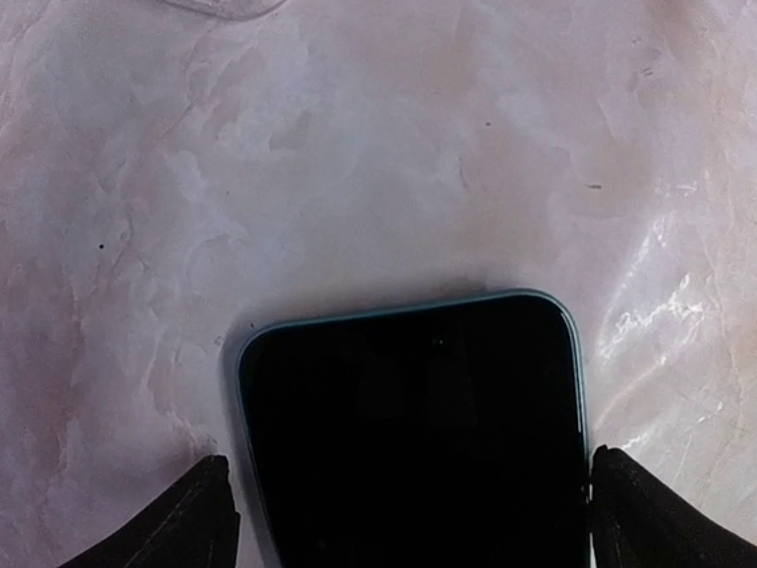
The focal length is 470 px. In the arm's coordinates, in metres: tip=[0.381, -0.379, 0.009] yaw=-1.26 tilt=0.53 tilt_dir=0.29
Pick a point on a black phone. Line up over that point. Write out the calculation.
Black phone: pixel (418, 438)
Spot straight below the gripper: (411, 482)
Gap right in the image ≈ 0.001 m
Gap up in the image ≈ 0.011 m
Image right, in the arm's axes = (cos(yaw), sin(yaw)) = (cos(-1.26), sin(-1.26)) = (0.306, -0.952)
Image up, in the arm's axes = (-sin(yaw), cos(yaw)) = (0.952, 0.306)
Move = gap right × image right + gap up × image up = 0.001 × (0.306, -0.952) + 0.011 × (0.952, 0.306) = (0.011, 0.002) m
Goal = tip + move = (0.381, -0.379) + (0.011, 0.002) = (0.392, -0.377) m
Distance to move = √(0.011² + 0.002²) = 0.011 m
Already lined up (within 0.02 m)? 0.011 < 0.02, so yes
